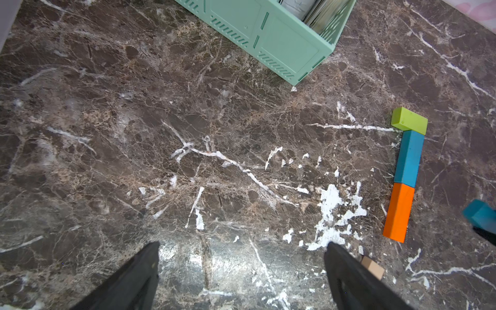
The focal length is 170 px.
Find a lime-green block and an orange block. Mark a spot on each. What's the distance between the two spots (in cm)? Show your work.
Lime-green block: pixel (407, 121), depth ~ 30.1 cm
Orange block: pixel (402, 197), depth ~ 29.1 cm
Offset in the image plane ~ 12.3 cm
Depth offset = 30.1 - 29.1 = 1.0 cm
Straight-line distance = sqrt(offset in the image plane**2 + depth offset**2) = sqrt(12.3**2 + 1.0**2) = 12.3 cm
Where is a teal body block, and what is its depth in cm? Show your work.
Position in the image: (412, 140)
Edges: (404, 184), (414, 131)
Apparent size = sqrt((414 - 404)**2 + (184 - 131)**2) = 54 px
Physical size ~ 9.0 cm
Depth = focal length * physical size / apparent size = 170 * 9.0 / 54 = 28.3 cm
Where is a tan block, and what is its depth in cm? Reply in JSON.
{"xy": [374, 266], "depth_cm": 28.3}
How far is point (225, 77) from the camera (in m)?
0.258
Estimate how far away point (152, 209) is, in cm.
22.9
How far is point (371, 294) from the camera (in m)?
0.063
